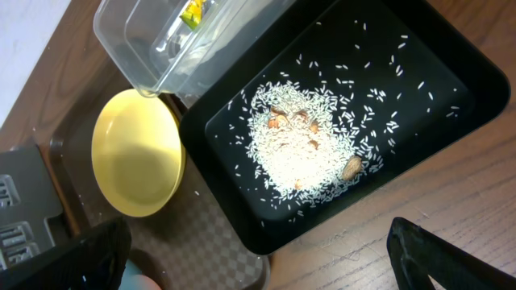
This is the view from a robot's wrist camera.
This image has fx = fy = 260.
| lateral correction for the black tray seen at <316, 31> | right |
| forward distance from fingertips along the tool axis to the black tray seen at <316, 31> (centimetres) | 24 |
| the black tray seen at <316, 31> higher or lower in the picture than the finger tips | higher |
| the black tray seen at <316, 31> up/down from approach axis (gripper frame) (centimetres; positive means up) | 6 |
